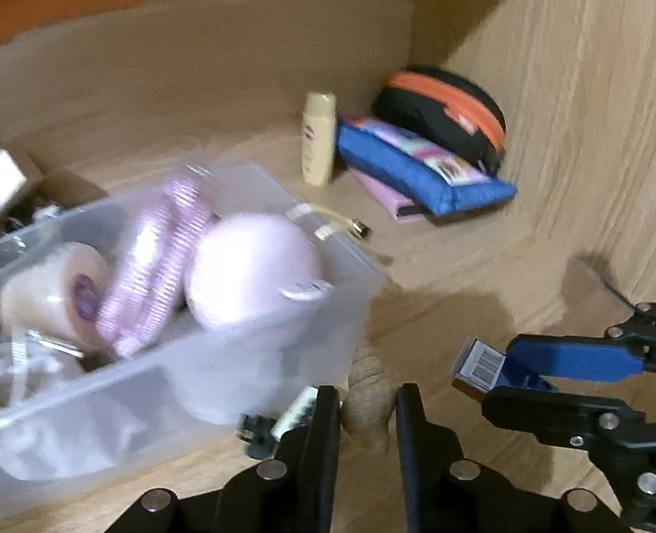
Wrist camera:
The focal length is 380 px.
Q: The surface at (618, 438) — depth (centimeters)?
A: About 8.1 cm from the camera.
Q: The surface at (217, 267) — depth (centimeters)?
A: About 15.1 cm from the camera.
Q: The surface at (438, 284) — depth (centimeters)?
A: About 28.6 cm from the camera.
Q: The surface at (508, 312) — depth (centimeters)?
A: About 26.2 cm from the camera.
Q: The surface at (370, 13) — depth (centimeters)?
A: About 37.4 cm from the camera.
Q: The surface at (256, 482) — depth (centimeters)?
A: About 7.3 cm from the camera.
